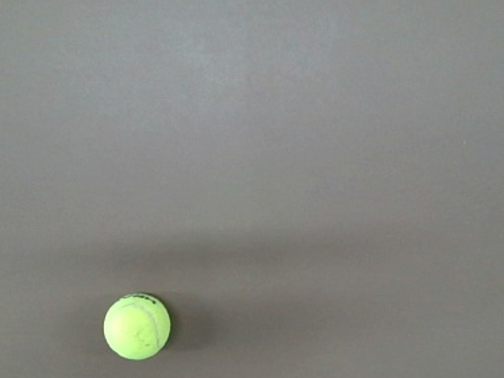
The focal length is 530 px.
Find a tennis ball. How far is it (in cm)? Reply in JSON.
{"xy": [137, 323], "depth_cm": 49.9}
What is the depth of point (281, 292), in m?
0.562
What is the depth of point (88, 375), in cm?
57.7
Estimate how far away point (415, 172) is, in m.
0.539
